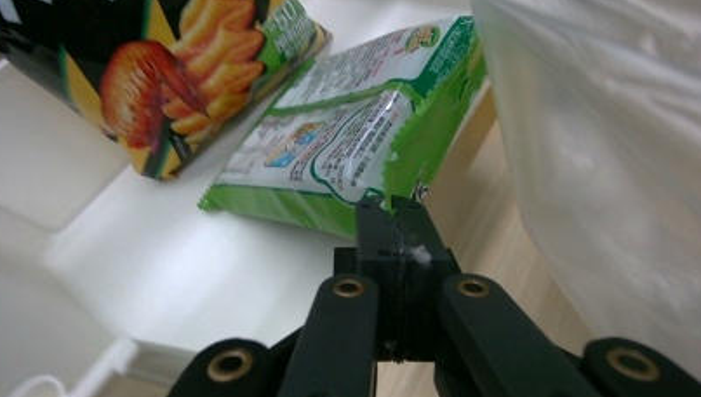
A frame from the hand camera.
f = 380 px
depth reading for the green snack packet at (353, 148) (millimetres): 116
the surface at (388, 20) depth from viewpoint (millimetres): 268
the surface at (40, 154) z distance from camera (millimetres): 213
